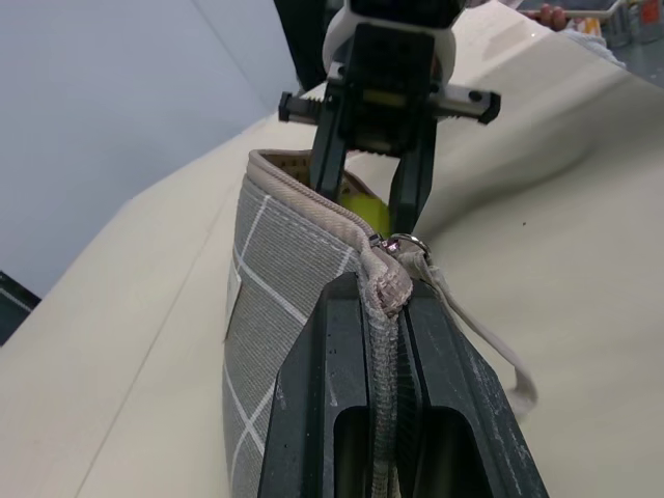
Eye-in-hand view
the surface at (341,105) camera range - 18.9 centimeters.
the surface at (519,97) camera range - 29.8 centimeters.
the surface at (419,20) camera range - 17.8 centimeters.
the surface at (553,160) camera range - 22.5 centimeters.
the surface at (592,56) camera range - 28.4 centimeters.
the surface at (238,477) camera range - 16.5 centimeters.
